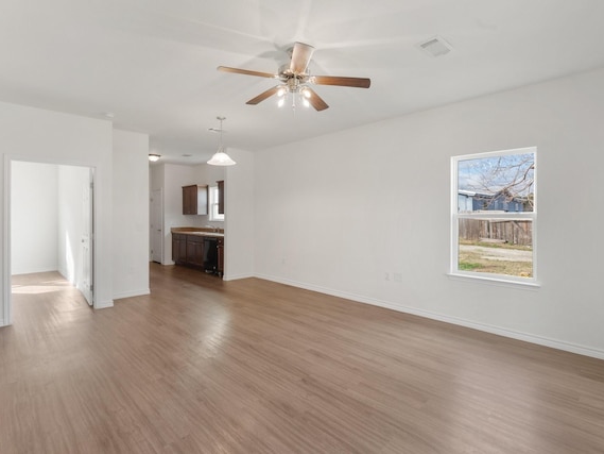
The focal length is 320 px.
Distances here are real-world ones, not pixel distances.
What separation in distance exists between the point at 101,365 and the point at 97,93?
2969 mm

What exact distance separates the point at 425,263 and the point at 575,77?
258cm

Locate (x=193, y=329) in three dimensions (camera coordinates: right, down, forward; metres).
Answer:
(-1.33, 1.25, 3.89)

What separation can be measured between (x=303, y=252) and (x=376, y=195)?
1.93 m

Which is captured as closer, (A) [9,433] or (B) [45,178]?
(A) [9,433]

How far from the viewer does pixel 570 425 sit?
7.30 ft

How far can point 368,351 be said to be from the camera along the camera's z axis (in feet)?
11.0

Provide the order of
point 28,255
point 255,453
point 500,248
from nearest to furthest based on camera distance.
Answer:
point 255,453, point 500,248, point 28,255

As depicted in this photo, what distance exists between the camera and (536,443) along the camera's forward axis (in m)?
2.03

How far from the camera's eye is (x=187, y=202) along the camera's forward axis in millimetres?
8969

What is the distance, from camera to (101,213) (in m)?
4.76

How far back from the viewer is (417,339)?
12.1 feet

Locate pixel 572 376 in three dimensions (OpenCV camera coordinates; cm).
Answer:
(237, 131, 289)

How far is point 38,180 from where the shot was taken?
299 inches

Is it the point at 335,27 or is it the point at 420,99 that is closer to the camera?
the point at 335,27

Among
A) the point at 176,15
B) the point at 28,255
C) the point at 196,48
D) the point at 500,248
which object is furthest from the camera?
the point at 28,255

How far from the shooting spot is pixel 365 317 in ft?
14.7

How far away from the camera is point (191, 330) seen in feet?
12.6

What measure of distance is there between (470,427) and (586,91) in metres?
3.42

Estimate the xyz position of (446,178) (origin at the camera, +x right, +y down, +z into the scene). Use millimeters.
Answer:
(1910, -649, 4306)

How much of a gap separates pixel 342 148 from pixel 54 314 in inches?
199

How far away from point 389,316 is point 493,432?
7.86 ft

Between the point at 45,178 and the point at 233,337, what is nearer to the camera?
the point at 233,337
